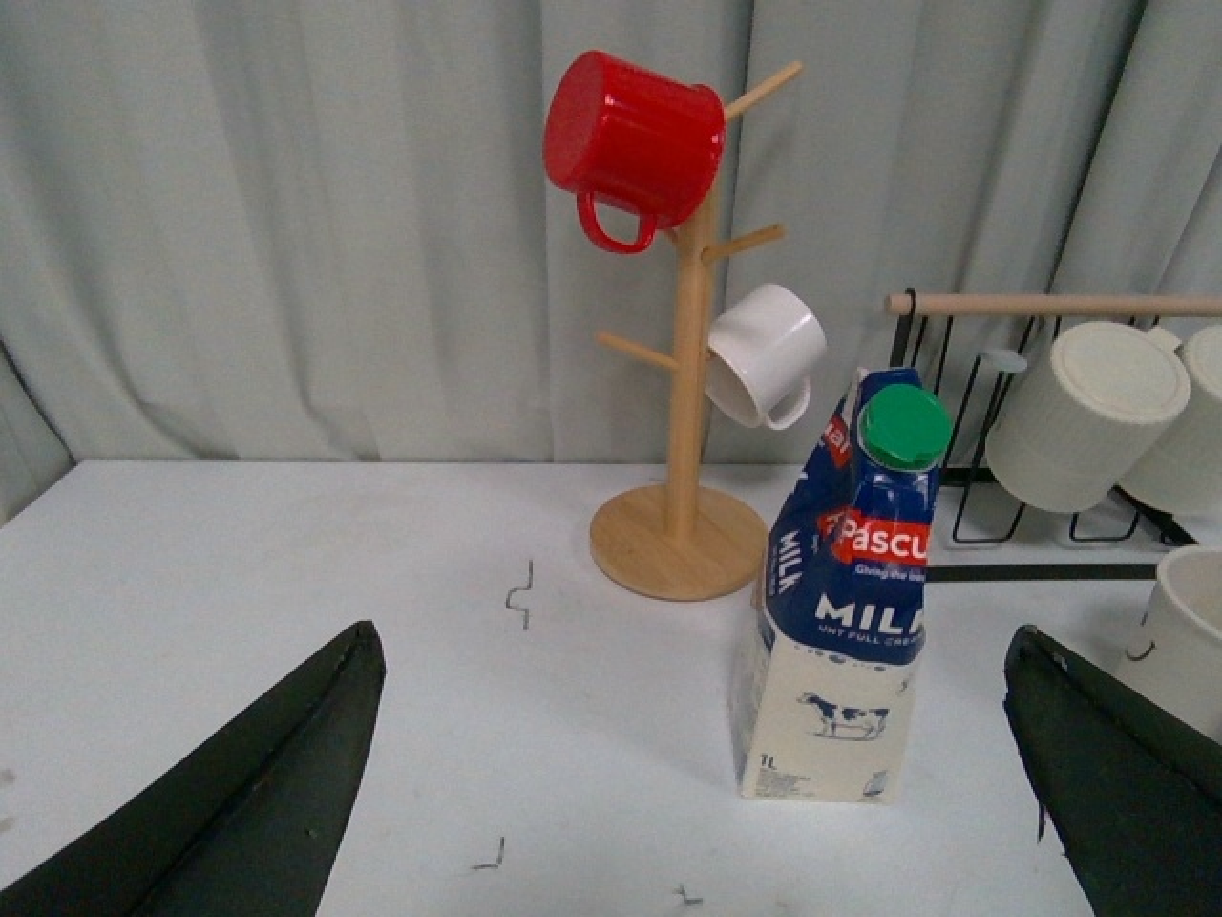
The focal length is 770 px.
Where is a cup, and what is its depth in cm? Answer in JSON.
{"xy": [766, 342], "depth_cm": 46.7}
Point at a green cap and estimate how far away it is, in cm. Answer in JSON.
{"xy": [905, 421], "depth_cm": 27.7}
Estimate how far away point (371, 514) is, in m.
0.584
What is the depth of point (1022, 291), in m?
0.553
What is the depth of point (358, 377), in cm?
57.8
